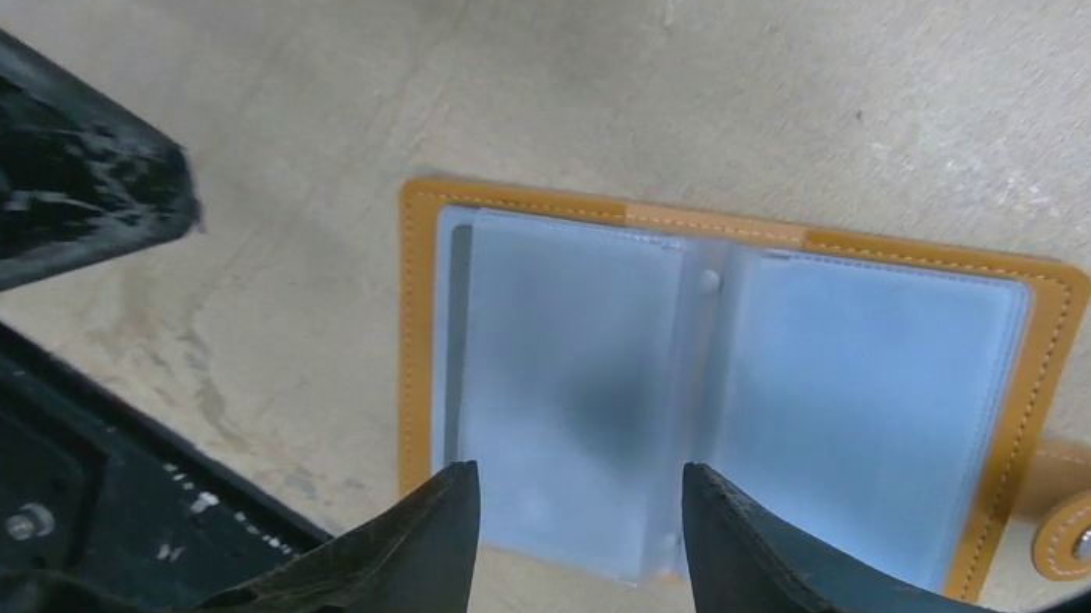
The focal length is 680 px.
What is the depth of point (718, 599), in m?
0.105
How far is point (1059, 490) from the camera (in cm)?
15.7
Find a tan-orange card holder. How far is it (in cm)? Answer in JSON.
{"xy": [640, 337], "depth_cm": 16.7}
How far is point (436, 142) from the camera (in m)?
0.173
